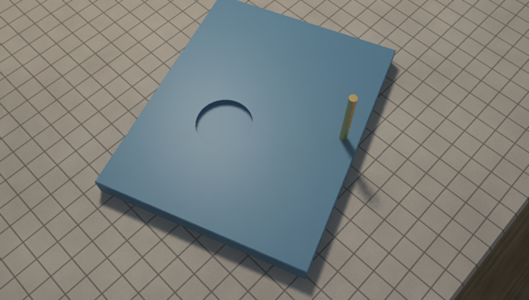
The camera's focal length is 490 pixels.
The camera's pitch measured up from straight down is 29 degrees.
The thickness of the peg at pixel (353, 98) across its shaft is 0.5 centimeters.
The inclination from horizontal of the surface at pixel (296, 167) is 0 degrees.
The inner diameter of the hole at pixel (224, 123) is 3.6 centimeters.
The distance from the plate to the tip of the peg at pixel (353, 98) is 4.1 centimeters.
